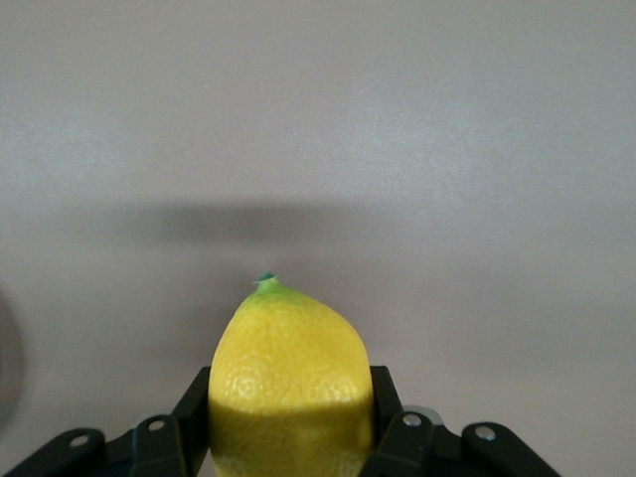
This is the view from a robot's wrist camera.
### the depth at pixel (x=548, y=189)? Round it. Say it as you would aloud.
Twenty-seven centimetres.

### In three-dimensional space, how far apart are pixel (x=53, y=443) and the lemon at (x=288, y=343)? Round it. Say it as you would aloud.
Seven centimetres.

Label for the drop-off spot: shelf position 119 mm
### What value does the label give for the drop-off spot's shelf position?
119 mm

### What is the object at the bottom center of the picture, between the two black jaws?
It is a lemon.

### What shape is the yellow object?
It is a rounded oval that narrows to a small tip at the top.

### I'd like the distance from the camera to the lemon at (x=288, y=343). Round it. Say it as you would aloud.
Twelve centimetres.

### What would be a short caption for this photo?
Lemon held in a black gripper

